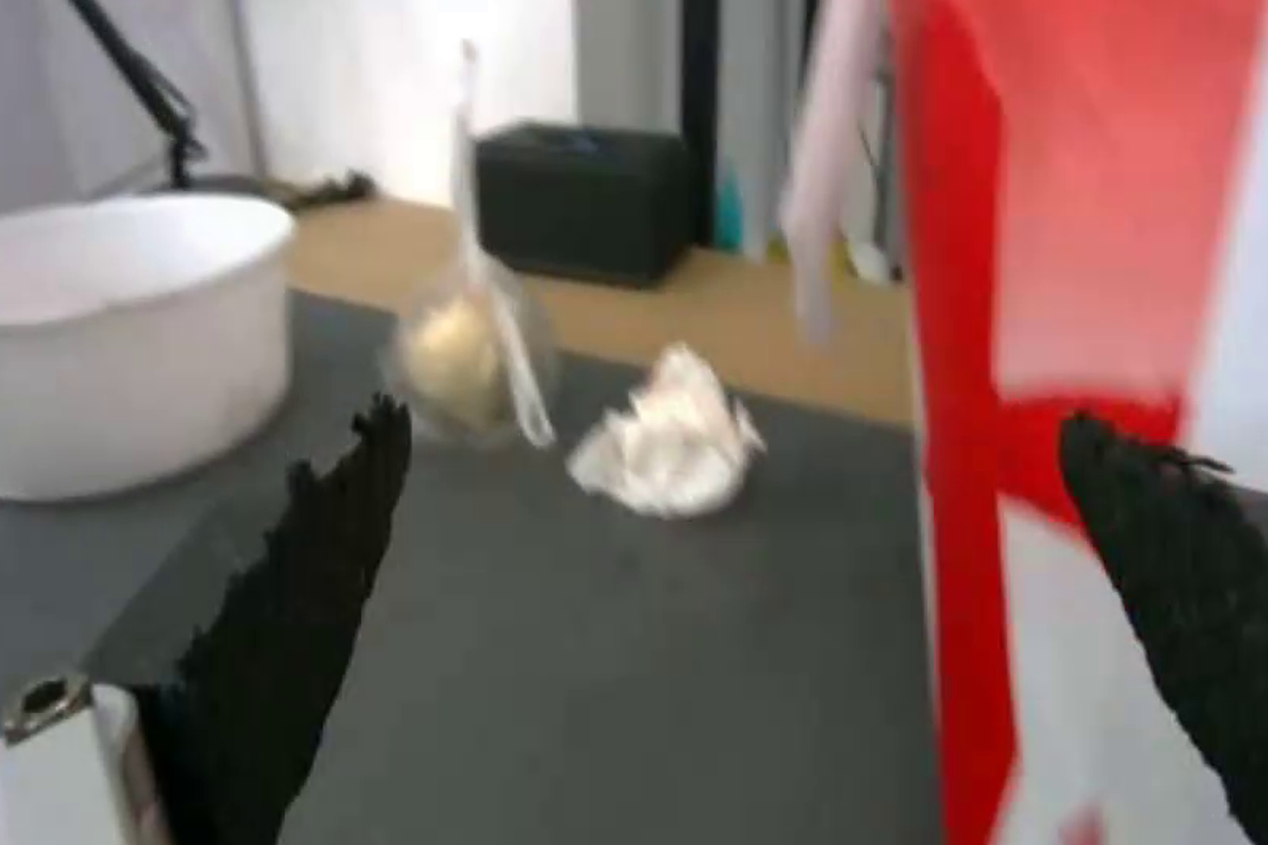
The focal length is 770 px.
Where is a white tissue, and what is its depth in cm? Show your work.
Pixel: (669, 459)
Opposite edges: (631, 412), (728, 504)
Apparent span = sqrt((728 - 631)^2 + (504 - 412)^2) = 134 px
Physical span ≈ 7.9 cm
Distance = focal length * physical span / apparent span = 770 * 7.9 / 134 = 45.4 cm
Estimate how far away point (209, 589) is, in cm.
8.0
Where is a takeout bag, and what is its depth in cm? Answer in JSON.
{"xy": [1162, 61], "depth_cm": 14.8}
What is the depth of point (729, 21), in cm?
130.9
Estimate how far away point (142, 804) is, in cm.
6.8
